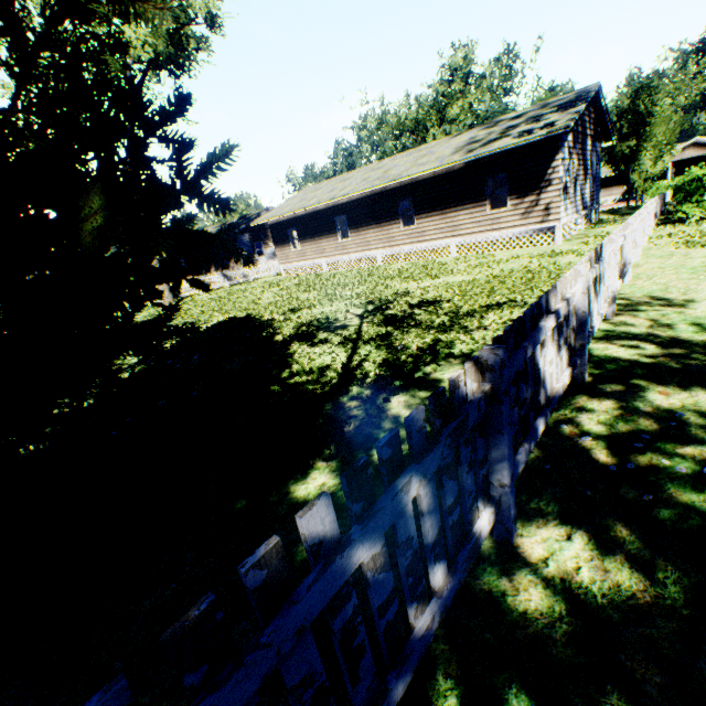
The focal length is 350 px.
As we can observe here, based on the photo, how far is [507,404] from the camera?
7.13ft

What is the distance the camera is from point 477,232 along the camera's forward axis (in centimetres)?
1778

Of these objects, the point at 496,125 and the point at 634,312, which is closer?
the point at 634,312

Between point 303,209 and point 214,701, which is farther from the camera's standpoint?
point 303,209

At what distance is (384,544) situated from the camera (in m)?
1.42

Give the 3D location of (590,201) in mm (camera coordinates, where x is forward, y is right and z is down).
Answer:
(20156, 13574, -8661)

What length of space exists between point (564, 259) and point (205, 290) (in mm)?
12920

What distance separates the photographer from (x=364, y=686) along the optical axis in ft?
4.55

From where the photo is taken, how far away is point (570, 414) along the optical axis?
373 cm

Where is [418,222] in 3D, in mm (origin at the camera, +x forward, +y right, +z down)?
(19609, 3646, -7262)

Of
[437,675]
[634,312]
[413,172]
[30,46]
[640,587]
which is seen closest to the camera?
[30,46]

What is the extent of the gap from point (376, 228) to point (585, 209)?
37.4 ft

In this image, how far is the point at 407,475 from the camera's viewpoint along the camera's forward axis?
1461mm

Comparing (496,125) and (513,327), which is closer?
(513,327)

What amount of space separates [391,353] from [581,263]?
3.22 metres

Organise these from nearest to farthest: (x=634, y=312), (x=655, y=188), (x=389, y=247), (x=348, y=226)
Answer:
1. (x=634, y=312)
2. (x=389, y=247)
3. (x=348, y=226)
4. (x=655, y=188)

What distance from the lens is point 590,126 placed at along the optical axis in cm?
1872

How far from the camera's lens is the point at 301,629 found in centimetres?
105

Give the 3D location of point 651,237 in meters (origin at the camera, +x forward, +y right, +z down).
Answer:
(12.46, 10.53, -4.07)

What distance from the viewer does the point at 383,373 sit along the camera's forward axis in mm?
5754

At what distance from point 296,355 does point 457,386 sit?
19.2 ft

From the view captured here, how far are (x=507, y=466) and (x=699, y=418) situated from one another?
2.46 m

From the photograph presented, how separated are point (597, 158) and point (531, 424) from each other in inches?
986
